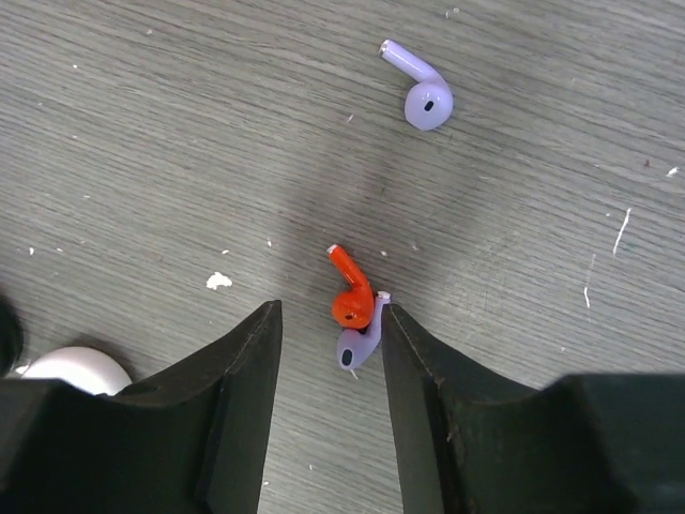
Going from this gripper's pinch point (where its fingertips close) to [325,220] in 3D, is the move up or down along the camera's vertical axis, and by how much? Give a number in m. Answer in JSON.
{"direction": "up", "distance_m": 0.034}

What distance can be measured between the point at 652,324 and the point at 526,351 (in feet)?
0.15

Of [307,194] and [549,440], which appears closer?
[549,440]

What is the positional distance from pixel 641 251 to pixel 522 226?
4.3cm

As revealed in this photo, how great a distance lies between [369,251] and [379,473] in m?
0.10

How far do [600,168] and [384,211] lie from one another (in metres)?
0.08

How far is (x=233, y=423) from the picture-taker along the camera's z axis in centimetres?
7.9

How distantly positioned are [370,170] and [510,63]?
59mm

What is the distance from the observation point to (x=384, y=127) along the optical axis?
0.493 ft

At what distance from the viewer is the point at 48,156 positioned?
0.17m

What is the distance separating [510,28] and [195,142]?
0.386 ft

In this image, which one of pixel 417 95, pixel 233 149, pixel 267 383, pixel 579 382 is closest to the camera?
pixel 579 382

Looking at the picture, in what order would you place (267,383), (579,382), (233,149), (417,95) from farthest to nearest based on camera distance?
1. (233,149)
2. (417,95)
3. (267,383)
4. (579,382)

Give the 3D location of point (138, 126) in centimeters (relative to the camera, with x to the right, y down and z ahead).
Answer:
(-7.6, -5.2, 15.9)

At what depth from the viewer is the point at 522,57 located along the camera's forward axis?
140 mm

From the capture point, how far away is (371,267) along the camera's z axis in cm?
16.2

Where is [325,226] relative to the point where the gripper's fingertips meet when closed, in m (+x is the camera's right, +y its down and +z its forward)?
(-0.002, -0.031, 0.011)

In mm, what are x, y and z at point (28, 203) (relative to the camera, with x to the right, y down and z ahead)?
(-127, -24, 172)

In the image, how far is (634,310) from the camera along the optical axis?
0.15 m

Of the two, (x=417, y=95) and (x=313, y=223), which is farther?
(x=313, y=223)

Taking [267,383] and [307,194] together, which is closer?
[267,383]

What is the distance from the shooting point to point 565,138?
14.5cm

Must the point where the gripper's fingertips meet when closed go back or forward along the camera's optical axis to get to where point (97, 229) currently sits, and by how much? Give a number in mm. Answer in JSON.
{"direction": "forward", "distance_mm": 21}

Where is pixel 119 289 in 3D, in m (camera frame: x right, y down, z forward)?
(-0.092, 0.012, 0.176)

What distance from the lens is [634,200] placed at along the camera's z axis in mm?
147

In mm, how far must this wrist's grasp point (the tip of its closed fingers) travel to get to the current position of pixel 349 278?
17

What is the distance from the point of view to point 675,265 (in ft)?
0.49
